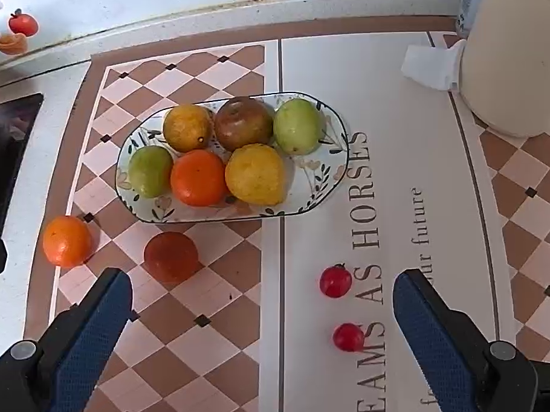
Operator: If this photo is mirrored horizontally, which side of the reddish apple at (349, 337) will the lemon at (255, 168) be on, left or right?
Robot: Right.
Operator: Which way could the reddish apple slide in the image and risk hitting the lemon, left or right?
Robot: Left.
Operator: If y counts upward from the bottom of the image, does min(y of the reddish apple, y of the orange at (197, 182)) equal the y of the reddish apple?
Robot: Yes.
